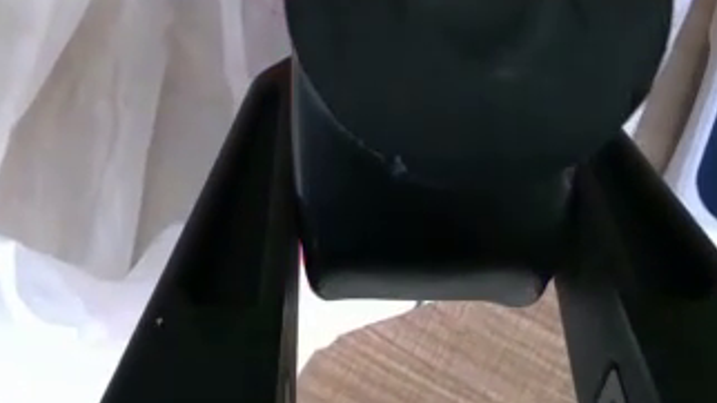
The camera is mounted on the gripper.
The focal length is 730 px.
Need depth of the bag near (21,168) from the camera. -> 0.293 m
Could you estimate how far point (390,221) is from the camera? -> 0.093 m
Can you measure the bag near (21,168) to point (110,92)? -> 0.048 m
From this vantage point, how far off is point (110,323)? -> 0.201 m
